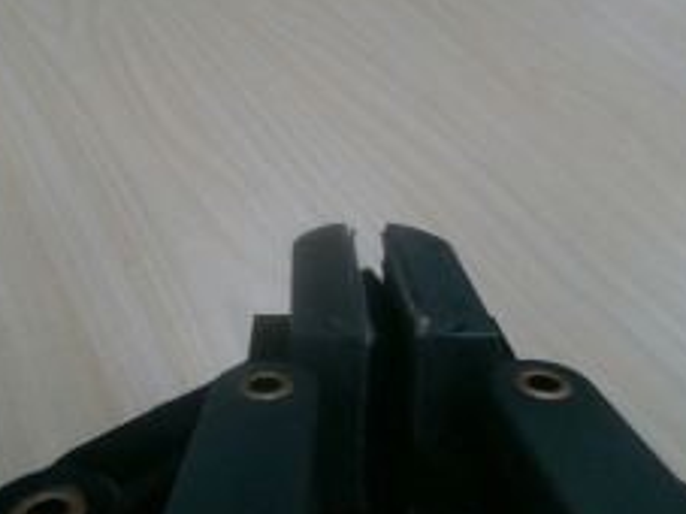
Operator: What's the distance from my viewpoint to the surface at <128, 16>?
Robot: 353 mm
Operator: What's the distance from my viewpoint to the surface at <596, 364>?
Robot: 240 mm
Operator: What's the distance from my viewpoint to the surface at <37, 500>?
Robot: 60 mm
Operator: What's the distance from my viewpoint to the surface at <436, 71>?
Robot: 327 mm
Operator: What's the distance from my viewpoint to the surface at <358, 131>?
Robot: 303 mm
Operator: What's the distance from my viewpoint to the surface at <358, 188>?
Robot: 285 mm
